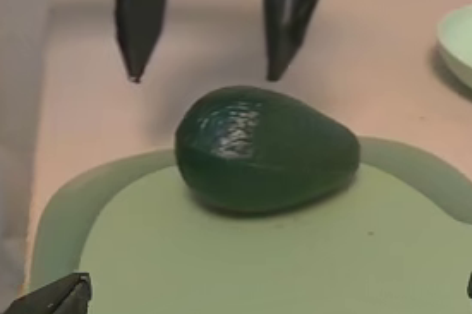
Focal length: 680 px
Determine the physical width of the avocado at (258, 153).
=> I'd estimate 5 cm.
